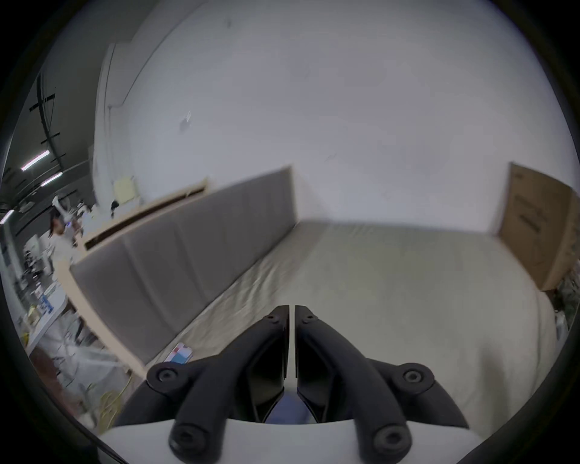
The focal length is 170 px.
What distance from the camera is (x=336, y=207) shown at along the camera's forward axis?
1.075m

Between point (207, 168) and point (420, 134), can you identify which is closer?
point (420, 134)

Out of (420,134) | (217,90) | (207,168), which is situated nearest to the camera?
(420,134)

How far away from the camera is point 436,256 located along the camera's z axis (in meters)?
0.598

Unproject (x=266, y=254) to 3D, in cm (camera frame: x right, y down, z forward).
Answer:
(-12.0, 11.1, 84.1)

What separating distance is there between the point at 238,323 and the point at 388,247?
723mm

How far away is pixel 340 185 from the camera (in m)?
0.999

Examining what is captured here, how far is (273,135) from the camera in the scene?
1032 mm

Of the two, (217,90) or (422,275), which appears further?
(217,90)

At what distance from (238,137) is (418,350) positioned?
152.2cm

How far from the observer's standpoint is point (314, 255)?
77.8 cm

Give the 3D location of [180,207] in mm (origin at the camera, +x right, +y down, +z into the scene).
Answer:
(-331, -77, 443)

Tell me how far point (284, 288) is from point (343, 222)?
67.1 centimetres

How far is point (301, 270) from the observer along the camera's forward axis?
68.7cm

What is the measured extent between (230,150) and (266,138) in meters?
0.355

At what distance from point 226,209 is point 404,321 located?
2.285 ft

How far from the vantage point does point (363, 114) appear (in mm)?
752

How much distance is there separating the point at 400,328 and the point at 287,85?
1.333 meters

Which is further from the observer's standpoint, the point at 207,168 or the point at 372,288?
the point at 207,168

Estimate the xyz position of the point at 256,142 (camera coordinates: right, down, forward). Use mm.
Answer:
(-242, -645, 1107)

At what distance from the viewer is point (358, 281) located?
0.574 m

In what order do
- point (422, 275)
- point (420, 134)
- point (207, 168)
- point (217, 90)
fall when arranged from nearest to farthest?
point (422, 275) < point (420, 134) < point (217, 90) < point (207, 168)

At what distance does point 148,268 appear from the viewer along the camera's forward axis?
0.350 m
